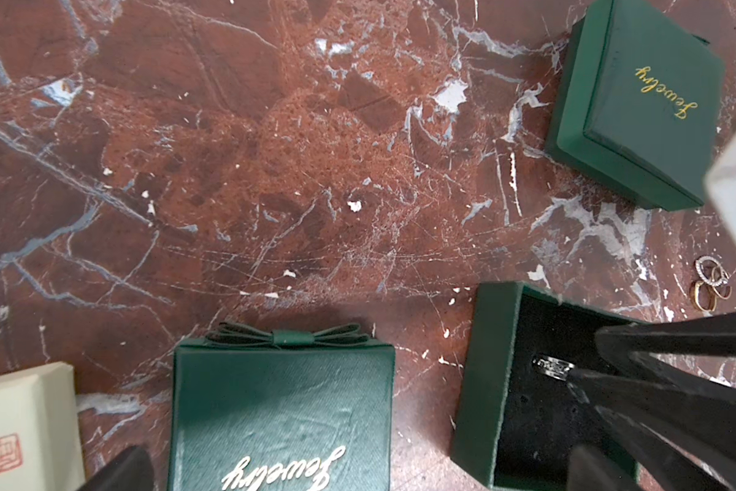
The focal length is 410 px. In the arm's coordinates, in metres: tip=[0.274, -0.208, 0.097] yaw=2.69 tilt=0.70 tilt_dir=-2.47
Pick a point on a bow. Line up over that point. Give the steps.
Bow: pixel (233, 334)
Going straight down, the gripper lands at: (305, 405)
Error right in the picture ~ -0.027 m
Error up in the picture ~ 0.025 m
Picture right, in the arm's axes = (cos(yaw), sin(yaw)) = (cos(2.69), sin(2.69)) = (-0.900, 0.436)
Picture up, in the arm's axes = (-sin(yaw), cos(yaw)) = (-0.436, -0.900)
Move = error right * picture right + error up * picture up = -0.027 * (-0.900, 0.436) + 0.025 * (-0.436, -0.900) = (0.013, -0.034) m
Goal = tip + move = (0.274, -0.208) + (0.013, -0.034) = (0.287, -0.242) m
Distance to move = sqrt(0.013**2 + (-0.034)**2) = 0.036 m
Lined up already (within 0.02 m)? 0.036 >= 0.02, so no
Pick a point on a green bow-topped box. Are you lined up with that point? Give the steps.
Green bow-topped box: pixel (278, 482)
Going straight down, the gripper lands at: (305, 405)
Error right in the picture ~ -0.009 m
Error up in the picture ~ -0.024 m
Picture right, in the arm's axes = (cos(yaw), sin(yaw)) = (cos(2.69), sin(2.69)) = (-0.900, 0.436)
Picture up, in the arm's axes = (-sin(yaw), cos(yaw)) = (-0.436, -0.900)
Move = error right * picture right + error up * picture up = -0.009 * (-0.900, 0.436) + (-0.024) * (-0.436, -0.900) = (0.019, 0.018) m
Goal = tip + move = (0.274, -0.208) + (0.019, 0.018) = (0.293, -0.190) m
Distance to move = sqrt(0.019**2 + 0.018**2) = 0.026 m
Lined up (within 0.02 m)? 0.026 >= 0.02, so no
